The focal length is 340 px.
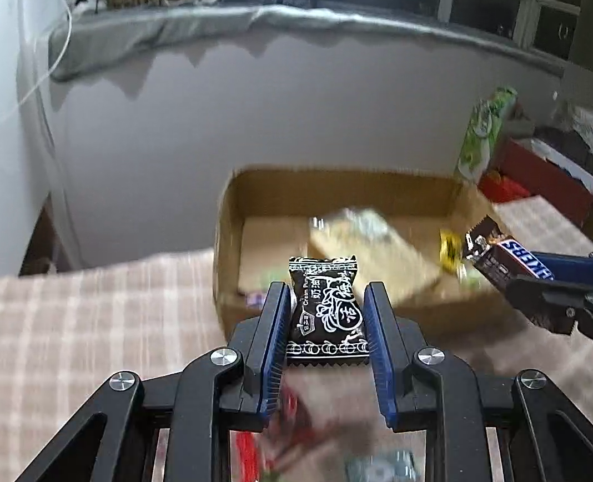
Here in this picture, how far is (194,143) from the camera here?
66.6cm

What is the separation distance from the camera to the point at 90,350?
9.20 inches

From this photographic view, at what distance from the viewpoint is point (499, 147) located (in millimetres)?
823

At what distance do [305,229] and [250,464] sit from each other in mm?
243

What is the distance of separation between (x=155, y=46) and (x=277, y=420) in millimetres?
612

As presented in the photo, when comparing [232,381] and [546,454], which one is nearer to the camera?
[546,454]

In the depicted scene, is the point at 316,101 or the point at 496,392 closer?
the point at 496,392

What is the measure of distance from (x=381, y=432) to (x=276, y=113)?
24.77 inches

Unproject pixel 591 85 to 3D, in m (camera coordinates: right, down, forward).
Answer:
(1.172, -0.593, 0.876)

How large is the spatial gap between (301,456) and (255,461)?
0.118 ft

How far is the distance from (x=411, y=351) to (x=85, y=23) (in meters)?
0.707

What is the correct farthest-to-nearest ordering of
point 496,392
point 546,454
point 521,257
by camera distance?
point 521,257 → point 496,392 → point 546,454

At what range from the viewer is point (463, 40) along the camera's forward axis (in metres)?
0.689

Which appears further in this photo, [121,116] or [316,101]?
[316,101]

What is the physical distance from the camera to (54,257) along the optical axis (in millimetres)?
647

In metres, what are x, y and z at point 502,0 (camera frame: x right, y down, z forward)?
(1.187, -1.385, 1.357)

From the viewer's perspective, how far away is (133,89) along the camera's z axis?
552 millimetres

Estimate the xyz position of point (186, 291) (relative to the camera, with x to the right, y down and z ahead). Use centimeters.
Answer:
(-9.8, 4.6, 29.3)

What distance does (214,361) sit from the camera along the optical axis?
0.081 meters

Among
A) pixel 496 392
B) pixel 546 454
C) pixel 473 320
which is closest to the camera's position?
pixel 546 454

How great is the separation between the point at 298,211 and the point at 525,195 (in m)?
0.754

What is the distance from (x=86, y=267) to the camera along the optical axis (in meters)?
0.760

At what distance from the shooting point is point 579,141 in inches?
33.75
